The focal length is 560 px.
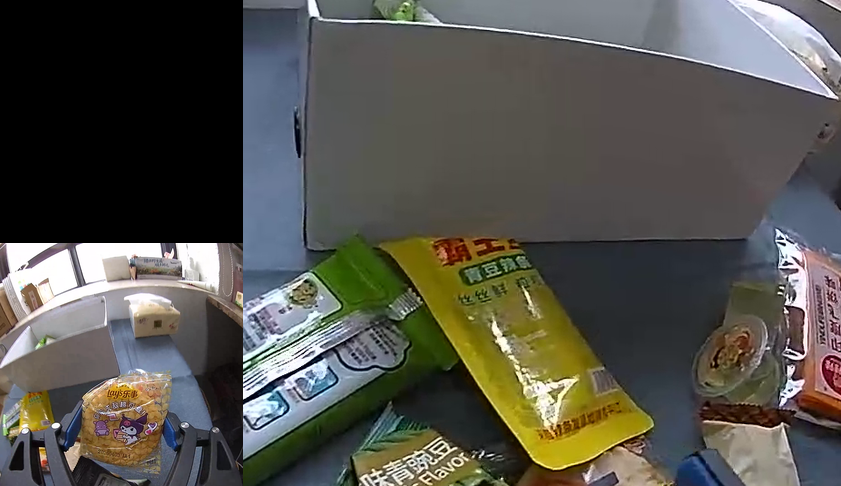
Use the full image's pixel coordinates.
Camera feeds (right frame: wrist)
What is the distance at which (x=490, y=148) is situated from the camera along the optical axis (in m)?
0.24

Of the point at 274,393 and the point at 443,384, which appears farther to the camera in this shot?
the point at 443,384

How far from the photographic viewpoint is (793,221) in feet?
1.36

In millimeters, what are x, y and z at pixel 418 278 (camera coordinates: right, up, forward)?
(-52, -15, 228)

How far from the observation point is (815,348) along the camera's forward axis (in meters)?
0.30

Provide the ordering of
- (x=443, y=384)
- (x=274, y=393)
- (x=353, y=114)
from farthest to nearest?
(x=443, y=384) > (x=353, y=114) > (x=274, y=393)

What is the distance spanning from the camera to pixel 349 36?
180 mm

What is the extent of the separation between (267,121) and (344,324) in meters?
0.17

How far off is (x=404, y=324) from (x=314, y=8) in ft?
0.43

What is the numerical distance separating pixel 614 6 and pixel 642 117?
0.720 feet

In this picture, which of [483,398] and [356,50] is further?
[483,398]

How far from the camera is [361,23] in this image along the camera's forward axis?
0.586ft

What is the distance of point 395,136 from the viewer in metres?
0.22

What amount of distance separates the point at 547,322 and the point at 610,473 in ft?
0.23

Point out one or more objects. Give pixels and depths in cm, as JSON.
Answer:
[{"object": "white box", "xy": [548, 137], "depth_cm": 24.8}, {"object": "small round cup", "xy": [730, 360], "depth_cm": 25.5}, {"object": "orange packet", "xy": [831, 346], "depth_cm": 30.2}, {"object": "yellow pouch", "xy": [521, 355], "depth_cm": 21.9}, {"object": "long green packet", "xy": [260, 383], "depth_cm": 18.2}]

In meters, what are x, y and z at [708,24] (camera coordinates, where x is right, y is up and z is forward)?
(0.131, 0.166, 0.390)

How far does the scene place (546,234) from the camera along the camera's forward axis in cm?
30.0

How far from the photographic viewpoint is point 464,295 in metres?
0.23
